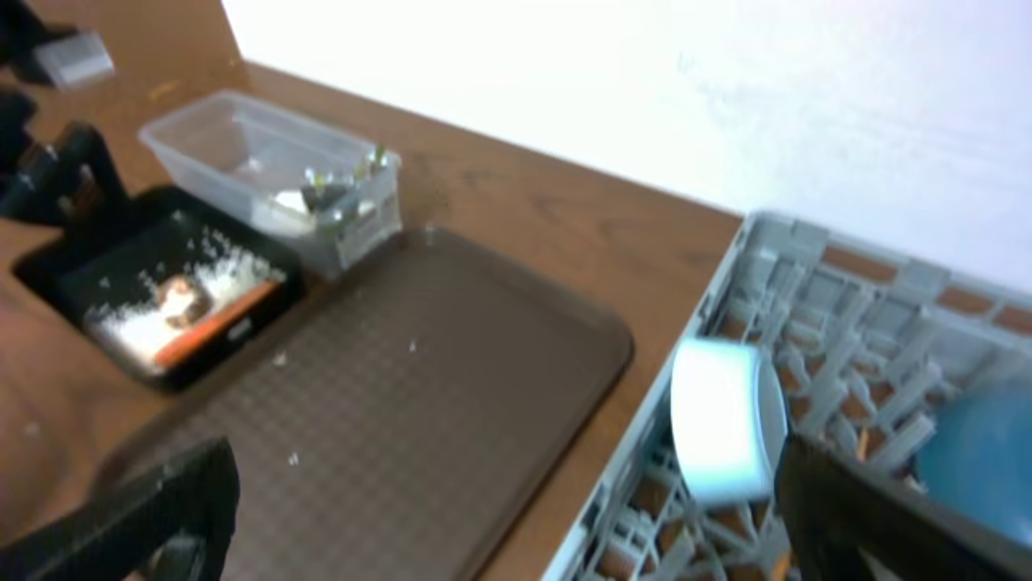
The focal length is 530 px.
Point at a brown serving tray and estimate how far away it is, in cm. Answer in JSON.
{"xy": [403, 405], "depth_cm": 46.3}
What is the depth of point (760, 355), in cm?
34.8
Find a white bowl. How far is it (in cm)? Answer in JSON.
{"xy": [729, 418], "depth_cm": 31.9}
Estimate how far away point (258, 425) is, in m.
0.452
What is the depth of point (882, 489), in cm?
7.0
